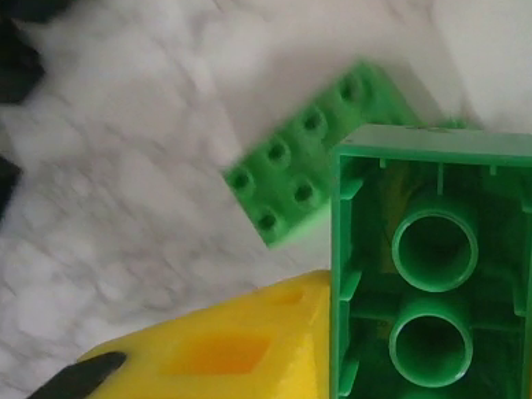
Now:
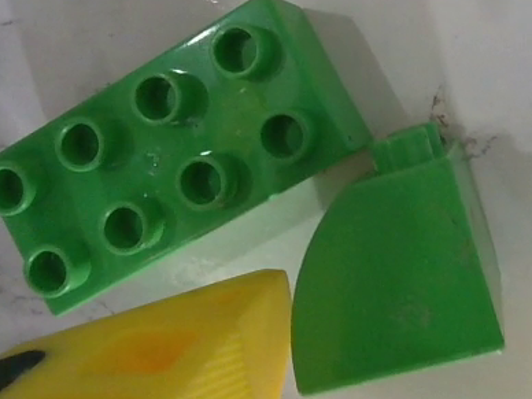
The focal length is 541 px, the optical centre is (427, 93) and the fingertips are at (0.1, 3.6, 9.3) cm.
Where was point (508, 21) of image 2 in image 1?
[497, 53]
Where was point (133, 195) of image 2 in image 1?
[305, 175]
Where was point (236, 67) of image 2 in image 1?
[350, 101]
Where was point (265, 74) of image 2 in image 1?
[365, 102]
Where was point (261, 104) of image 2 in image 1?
[365, 118]
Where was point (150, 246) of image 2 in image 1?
[315, 202]
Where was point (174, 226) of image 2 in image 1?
[327, 190]
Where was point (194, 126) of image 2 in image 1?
[331, 135]
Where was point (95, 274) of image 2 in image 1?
[288, 221]
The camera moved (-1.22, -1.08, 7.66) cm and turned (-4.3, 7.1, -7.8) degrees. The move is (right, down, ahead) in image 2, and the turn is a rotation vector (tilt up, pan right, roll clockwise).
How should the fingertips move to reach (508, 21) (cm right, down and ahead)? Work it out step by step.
Match in image 1: (497, 53)
Lens distortion: small
Without the rotation = (497, 53) rotated by (4.3, -7.1, 7.8) degrees = (438, 18)
Parallax in x = 438 - 508 = -70 px
Pixels from centre = 438 - 427 = 11 px
Depth = (focal length * move right - pixels from centre * move ahead) / parallax = (541 * (-1.22) - 11 * 7.66) / (-70) = (-660.02 - 84.26) / (-70) = -744.28 / (-70) = 10.6 cm
Right of the camera = (x - centre x) * depth / focal length = (508 - 427) * 10.6 / 541 = 1.6 cm
Down from the camera = (y - centre y) * depth / focal length = (21 - 93) * 10.6 / 541 = -1.4 cm
From the fingertips = (right, down, depth) - fingertips = (1.6, -1.4, 10.6) - (0.1, 3.6, 9.3) = (1.5, -5.0, 1.3) cm
Would closing now pinch that exact spot? no
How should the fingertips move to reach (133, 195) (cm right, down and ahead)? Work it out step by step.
Match in image 1: (305, 175)
Lens distortion: small
Without the rotation = (305, 175) rotated by (4.3, -7.1, 7.8) degrees = (226, 114)
Parallax in x = 226 - 133 = 93 px
Pixels from centre = 226 - 427 = -201 px
Depth = (focal length * move right - pixels from centre * move ahead) / parallax = (541 * (-1.22) - (-201) * 7.66) / 93 = (-660.02 - (-1539.66)) / 93 = 879.64 / 93 = 9.5 cm
Right of the camera = (x - centre x) * depth / focal length = (133 - 427) * 9.5 / 541 = -5.2 cm
Down from the camera = (y - centre y) * depth / focal length = (195 - 93) * 9.5 / 541 = 1.8 cm
From the fingertips = (right, down, depth) - fingertips = (-5.2, 1.8, 9.5) - (0.1, 3.6, 9.3) = (-5.3, -1.8, 0.2) cm
Would closing now pinch that exact spot? no
